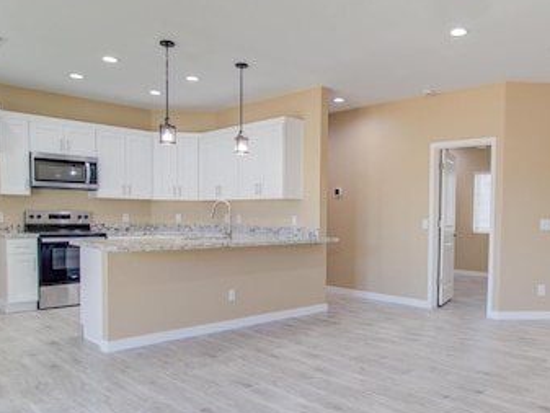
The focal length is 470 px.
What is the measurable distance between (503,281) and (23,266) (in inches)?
225

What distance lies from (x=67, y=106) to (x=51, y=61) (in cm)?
164

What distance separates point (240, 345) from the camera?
4401mm

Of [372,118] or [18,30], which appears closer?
[18,30]

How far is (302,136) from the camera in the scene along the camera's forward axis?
19.8 feet

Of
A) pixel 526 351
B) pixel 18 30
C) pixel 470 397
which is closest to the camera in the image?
pixel 470 397

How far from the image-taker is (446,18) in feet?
11.8

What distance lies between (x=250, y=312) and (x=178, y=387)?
187 centimetres

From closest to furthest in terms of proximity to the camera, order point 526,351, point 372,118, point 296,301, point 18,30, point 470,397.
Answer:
point 470,397
point 526,351
point 18,30
point 296,301
point 372,118

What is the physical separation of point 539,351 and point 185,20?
418cm

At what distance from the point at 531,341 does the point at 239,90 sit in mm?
4531

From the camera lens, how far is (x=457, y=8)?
3.43m

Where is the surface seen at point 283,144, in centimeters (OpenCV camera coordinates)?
(14, -75, 590)

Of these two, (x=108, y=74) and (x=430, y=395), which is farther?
(x=108, y=74)

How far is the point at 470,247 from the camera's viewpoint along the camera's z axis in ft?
29.3

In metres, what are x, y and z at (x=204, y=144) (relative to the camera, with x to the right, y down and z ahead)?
(-0.99, -0.90, 7.30)

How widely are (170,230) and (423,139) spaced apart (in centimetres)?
415

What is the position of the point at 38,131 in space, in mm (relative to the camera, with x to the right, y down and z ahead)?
(-2880, -899, 6477)

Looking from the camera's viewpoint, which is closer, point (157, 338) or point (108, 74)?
point (157, 338)

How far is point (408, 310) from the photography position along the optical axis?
5720 millimetres

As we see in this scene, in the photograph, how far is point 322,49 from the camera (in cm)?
448

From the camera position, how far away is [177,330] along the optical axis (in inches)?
184

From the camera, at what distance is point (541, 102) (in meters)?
5.08
